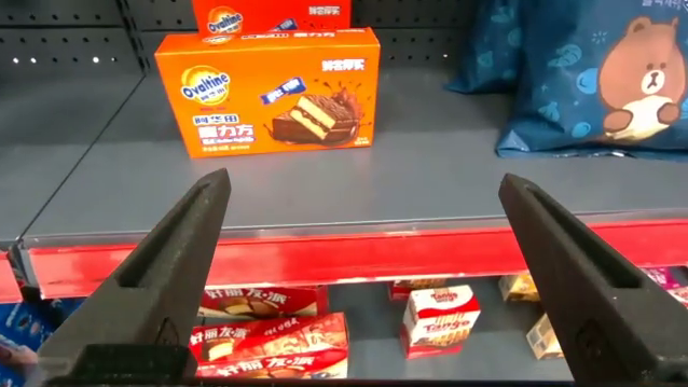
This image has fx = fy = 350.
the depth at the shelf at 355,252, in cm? 28.1 cm.
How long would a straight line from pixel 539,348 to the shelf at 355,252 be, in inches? 20.4 in.
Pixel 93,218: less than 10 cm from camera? No.
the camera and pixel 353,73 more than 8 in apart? Yes.
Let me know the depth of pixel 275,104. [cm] 31.5 cm.
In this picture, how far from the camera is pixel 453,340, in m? 0.597 m.
